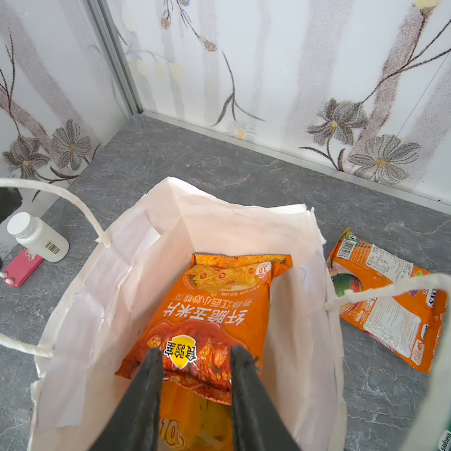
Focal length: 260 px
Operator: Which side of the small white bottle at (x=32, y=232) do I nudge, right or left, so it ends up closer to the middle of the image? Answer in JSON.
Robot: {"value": "left"}
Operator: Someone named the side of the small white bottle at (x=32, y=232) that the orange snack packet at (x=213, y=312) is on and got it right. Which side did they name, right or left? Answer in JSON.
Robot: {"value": "right"}
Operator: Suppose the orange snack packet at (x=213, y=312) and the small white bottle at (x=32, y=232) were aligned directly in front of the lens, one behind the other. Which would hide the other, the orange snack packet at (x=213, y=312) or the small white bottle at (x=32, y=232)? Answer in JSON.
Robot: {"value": "the orange snack packet"}
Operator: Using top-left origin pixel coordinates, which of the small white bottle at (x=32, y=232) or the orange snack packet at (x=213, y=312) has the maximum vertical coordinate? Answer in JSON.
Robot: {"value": "the orange snack packet"}
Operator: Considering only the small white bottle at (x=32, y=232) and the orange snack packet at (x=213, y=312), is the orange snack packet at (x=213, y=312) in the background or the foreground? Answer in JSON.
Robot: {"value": "the foreground"}
